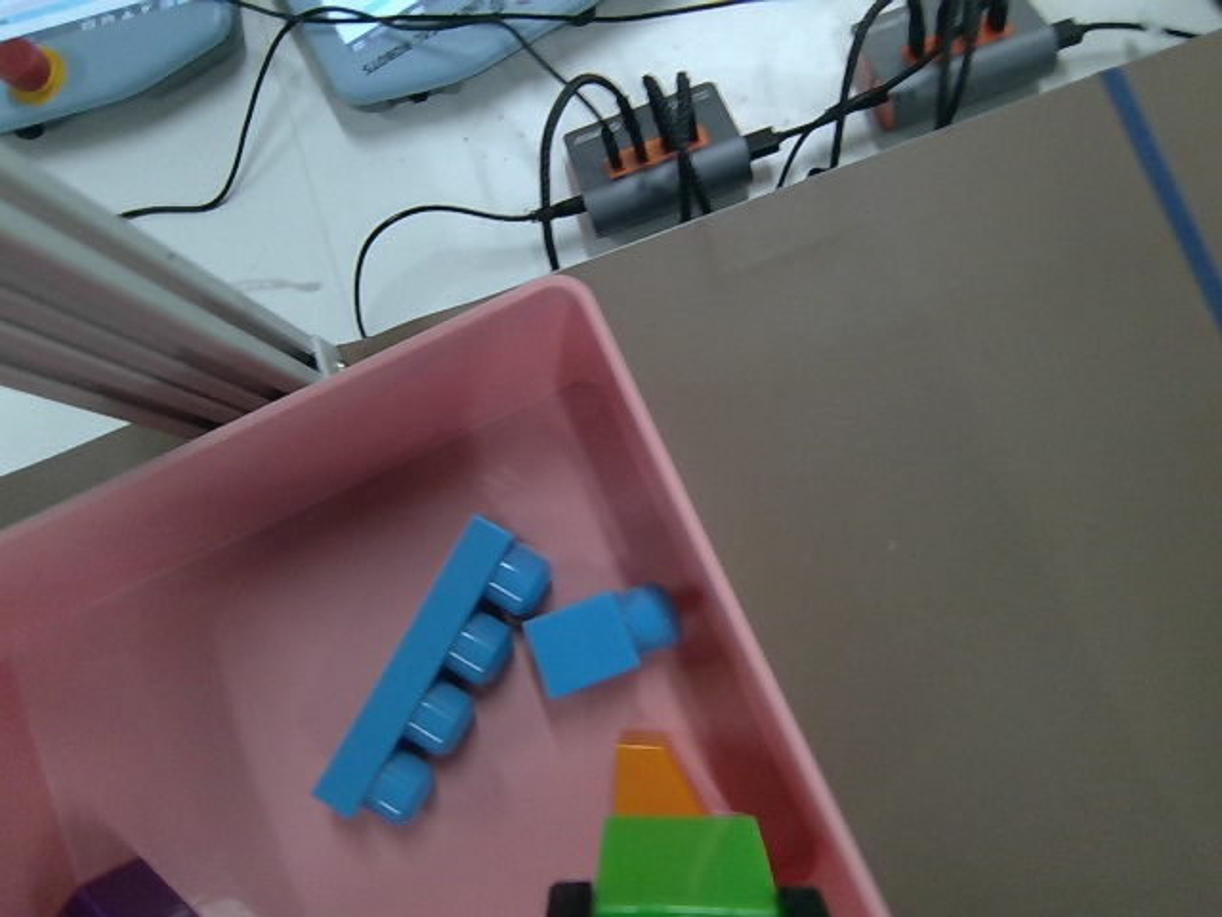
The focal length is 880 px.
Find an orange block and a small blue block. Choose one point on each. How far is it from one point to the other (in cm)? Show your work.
Orange block: pixel (652, 782), depth ≈ 33.4 cm
Small blue block: pixel (592, 640), depth ≈ 34.4 cm
Offset across the image ≈ 5.6 cm
Depth offset = 34.4 − 33.4 = 1.0 cm
Total distance = √(offset across the image² + depth offset²) = √(5.6² + 1.0²) = 5.7 cm
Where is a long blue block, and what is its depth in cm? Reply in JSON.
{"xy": [485, 562], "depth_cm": 35.4}
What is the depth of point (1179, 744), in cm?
34.8
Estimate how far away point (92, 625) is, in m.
0.401
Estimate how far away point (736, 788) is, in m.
0.360
